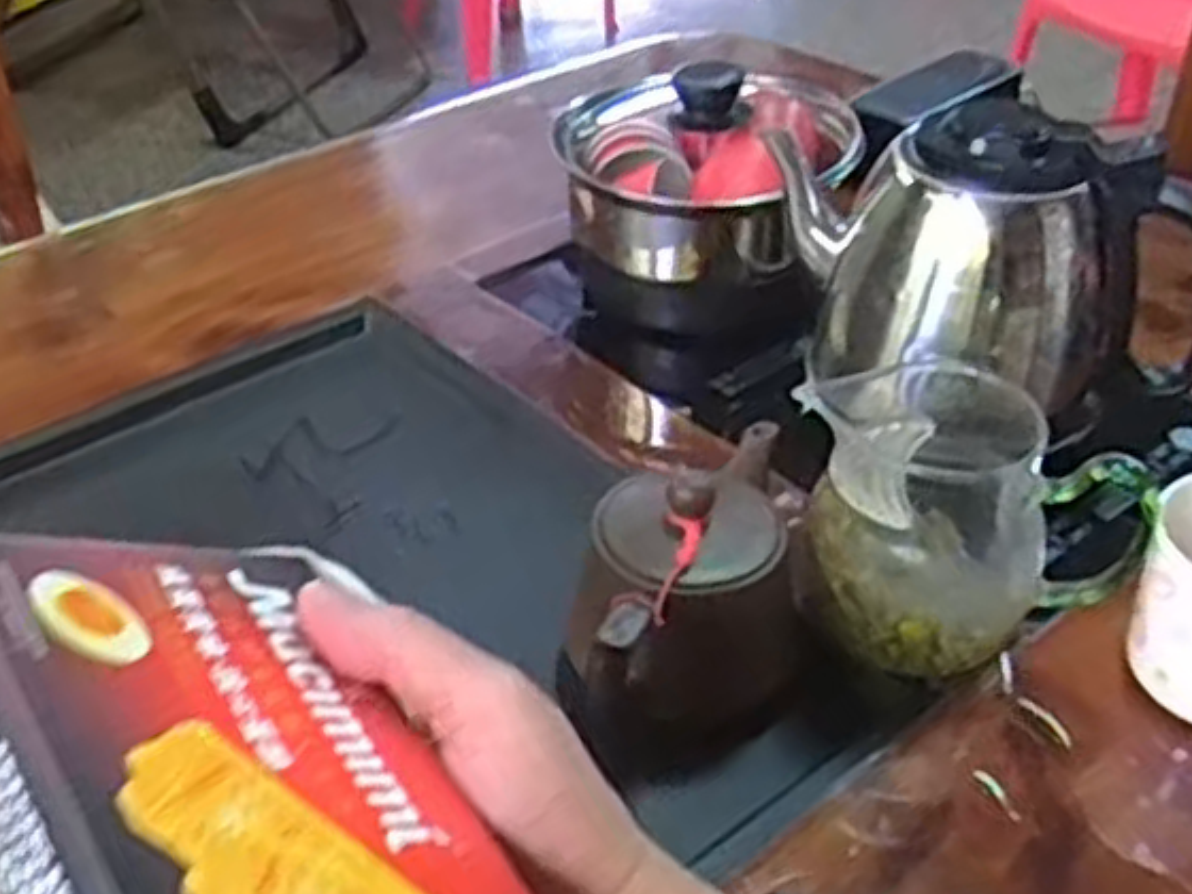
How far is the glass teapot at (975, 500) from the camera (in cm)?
50.7
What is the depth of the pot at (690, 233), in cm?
72.1
